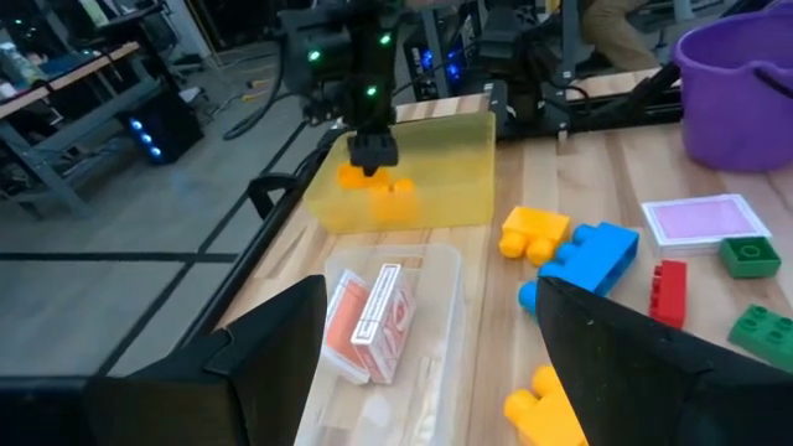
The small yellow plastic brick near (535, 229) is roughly 65 millimeters across.
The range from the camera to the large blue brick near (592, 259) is 386 millimeters.
